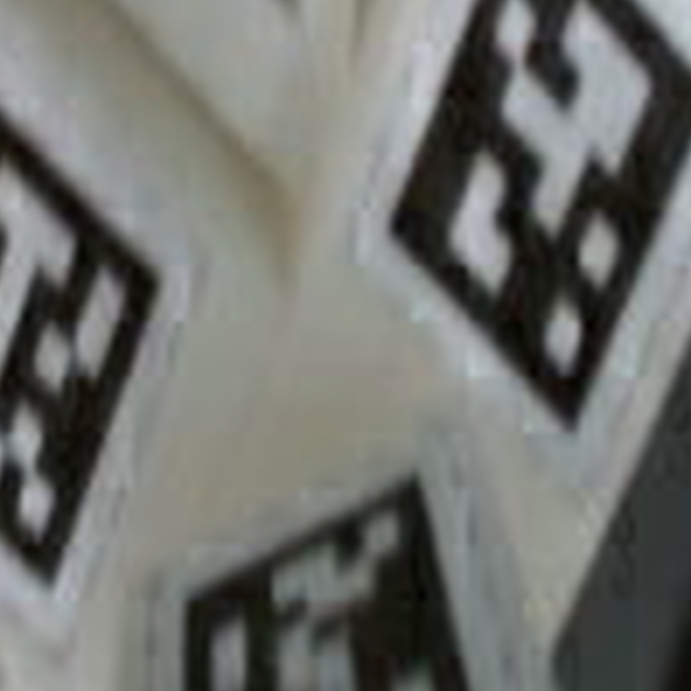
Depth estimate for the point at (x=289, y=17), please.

4.0in

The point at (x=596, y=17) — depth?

3.8in

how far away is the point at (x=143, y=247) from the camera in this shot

3.8in

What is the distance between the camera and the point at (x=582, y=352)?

4.0in

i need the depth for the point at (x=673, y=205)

4.0in

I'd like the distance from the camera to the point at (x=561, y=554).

4.2in

